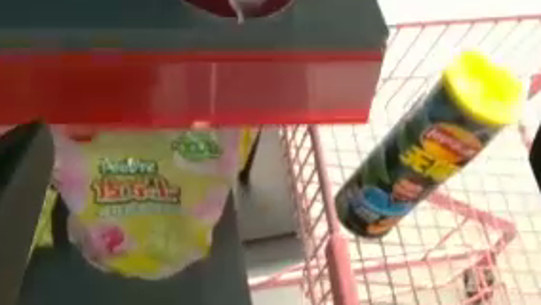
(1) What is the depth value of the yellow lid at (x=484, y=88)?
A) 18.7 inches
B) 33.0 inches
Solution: A
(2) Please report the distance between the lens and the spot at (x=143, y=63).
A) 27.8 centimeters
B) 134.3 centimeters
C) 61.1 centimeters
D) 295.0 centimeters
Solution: A
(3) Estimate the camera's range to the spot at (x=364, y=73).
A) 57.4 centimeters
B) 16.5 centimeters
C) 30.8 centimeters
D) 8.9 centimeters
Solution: C
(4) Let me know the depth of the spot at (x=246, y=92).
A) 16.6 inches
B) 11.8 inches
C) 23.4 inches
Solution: B
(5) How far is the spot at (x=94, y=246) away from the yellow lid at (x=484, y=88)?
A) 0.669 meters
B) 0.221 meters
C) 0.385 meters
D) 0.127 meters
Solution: C
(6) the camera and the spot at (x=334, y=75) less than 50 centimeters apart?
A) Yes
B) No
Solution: A
